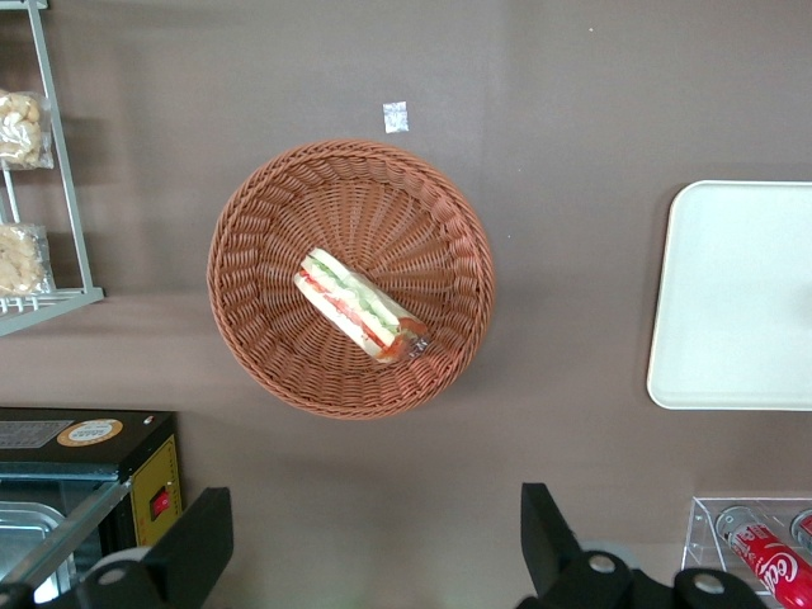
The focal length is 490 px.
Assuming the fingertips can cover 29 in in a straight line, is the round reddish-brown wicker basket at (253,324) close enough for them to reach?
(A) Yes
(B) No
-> A
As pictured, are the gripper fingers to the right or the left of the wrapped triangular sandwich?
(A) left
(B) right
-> B
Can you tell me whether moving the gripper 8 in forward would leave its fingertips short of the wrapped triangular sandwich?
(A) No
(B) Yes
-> B
